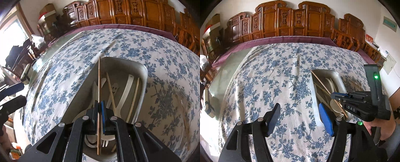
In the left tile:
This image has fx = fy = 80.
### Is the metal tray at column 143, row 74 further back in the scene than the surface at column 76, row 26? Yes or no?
No

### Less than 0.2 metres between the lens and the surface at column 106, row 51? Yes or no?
No

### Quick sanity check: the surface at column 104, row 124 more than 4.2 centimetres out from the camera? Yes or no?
Yes

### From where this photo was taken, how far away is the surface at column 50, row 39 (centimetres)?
Approximately 115.9 centimetres

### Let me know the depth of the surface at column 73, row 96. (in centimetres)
Approximately 21.5 centimetres

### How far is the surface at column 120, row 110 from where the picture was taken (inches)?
Approximately 6.4 inches

